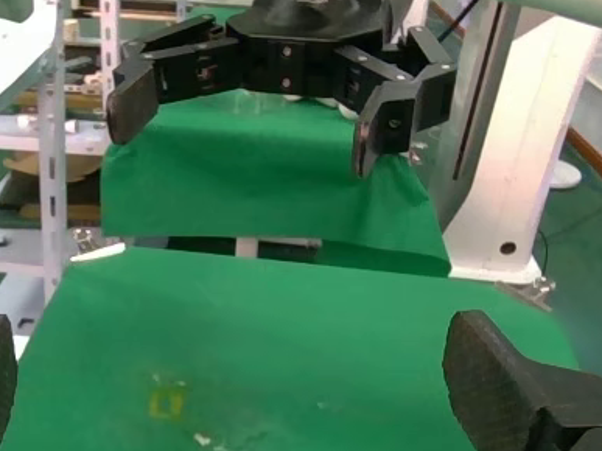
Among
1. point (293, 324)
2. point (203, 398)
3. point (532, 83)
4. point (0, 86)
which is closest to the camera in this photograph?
point (0, 86)

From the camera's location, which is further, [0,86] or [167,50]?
[0,86]

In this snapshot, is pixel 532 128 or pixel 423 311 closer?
pixel 423 311

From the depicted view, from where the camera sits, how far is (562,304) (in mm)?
2533

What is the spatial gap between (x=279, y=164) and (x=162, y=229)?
277mm

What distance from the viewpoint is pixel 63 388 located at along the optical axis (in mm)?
627

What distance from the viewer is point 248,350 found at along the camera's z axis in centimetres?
72.4

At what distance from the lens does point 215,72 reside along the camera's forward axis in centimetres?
32.5

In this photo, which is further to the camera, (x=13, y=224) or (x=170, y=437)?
(x=13, y=224)

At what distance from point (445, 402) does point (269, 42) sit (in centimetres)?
48.6

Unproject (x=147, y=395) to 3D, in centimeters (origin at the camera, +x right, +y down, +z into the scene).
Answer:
(-15.0, 16.7, 63.8)

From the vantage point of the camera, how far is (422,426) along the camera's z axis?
2.182ft

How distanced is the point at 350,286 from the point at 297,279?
66 mm

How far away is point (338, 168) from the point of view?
1.354 m

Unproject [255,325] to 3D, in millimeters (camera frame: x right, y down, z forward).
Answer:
(-52, 114, 763)

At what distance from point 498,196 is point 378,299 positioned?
1242 millimetres

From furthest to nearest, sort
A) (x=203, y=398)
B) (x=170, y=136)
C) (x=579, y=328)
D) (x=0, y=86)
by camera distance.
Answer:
(x=579, y=328) → (x=170, y=136) → (x=203, y=398) → (x=0, y=86)

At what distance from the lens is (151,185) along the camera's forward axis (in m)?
1.345

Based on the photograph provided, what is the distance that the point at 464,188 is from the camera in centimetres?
199.2

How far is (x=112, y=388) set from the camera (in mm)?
639

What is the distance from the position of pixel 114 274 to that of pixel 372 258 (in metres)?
0.691

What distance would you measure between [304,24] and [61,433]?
431 mm

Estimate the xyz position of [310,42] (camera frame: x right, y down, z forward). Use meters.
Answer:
(0.003, -0.082, 0.321)
